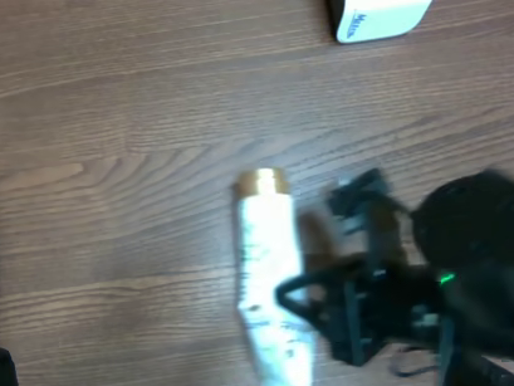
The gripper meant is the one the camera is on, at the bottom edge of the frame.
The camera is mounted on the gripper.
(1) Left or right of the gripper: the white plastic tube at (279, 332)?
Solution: right
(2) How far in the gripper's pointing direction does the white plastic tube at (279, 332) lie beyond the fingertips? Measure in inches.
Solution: 8.0
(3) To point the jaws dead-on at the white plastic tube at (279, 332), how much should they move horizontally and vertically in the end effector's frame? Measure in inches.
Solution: 2.0 right / 6.3 down
